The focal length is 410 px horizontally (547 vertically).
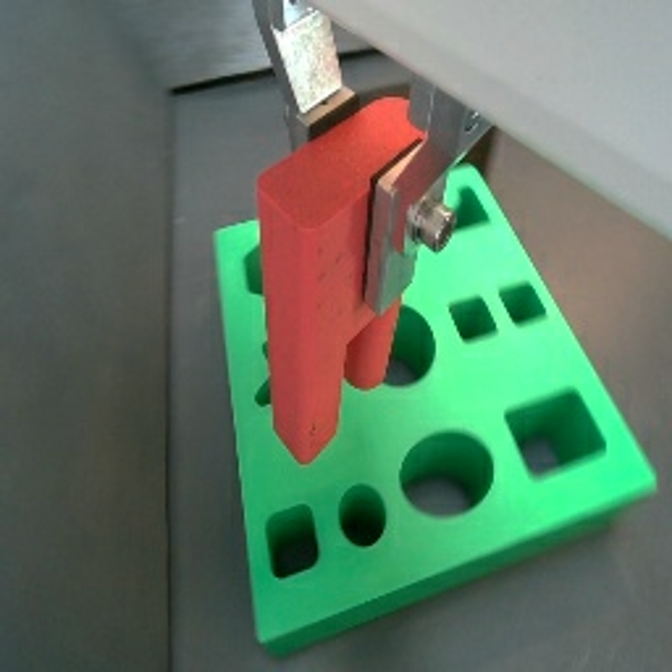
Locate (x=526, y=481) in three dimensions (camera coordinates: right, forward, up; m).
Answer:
(0.113, 0.232, -0.061)

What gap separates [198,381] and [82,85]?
0.830 ft

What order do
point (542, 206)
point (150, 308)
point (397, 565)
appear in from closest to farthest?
point (397, 565), point (150, 308), point (542, 206)

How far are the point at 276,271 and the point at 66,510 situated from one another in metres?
0.187

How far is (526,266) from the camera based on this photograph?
1.004 feet

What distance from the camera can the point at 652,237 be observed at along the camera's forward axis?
1.264 ft

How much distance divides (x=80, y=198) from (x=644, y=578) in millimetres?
450

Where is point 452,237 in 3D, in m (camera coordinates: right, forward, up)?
(0.098, 0.321, 0.060)

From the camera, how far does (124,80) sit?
445 mm

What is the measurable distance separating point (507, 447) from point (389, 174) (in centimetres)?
17.7

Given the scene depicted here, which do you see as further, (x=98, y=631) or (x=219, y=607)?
(x=219, y=607)

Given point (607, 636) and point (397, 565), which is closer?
point (397, 565)

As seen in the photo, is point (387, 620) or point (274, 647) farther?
point (387, 620)

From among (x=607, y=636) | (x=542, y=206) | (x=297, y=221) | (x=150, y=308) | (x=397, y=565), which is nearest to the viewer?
(x=297, y=221)

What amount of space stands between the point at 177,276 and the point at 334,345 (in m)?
0.277

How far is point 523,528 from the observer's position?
0.221 metres

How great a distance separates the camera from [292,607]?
0.679ft

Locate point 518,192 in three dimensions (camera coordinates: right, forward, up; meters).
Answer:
(0.195, 0.419, 0.112)

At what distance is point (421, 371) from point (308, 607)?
0.158 meters

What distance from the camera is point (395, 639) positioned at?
24.2cm

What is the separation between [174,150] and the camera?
1.530 ft

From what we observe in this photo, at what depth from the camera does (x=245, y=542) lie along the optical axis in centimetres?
27.0

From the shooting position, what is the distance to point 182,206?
1.390 feet
